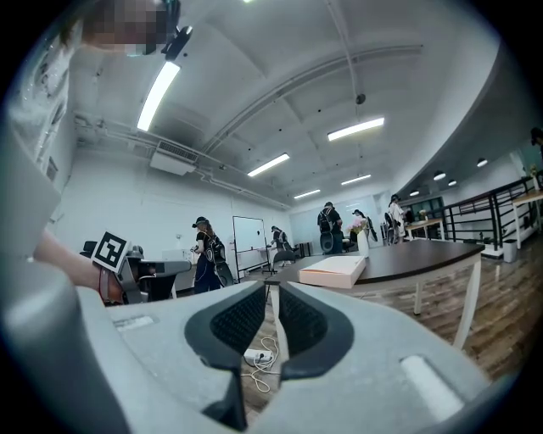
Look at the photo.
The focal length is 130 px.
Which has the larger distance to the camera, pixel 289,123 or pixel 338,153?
Pixel 338,153
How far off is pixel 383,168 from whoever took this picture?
Roughly 464 cm
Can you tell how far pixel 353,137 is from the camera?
Roughly 333 cm
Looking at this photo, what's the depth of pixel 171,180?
Roughly 286 cm
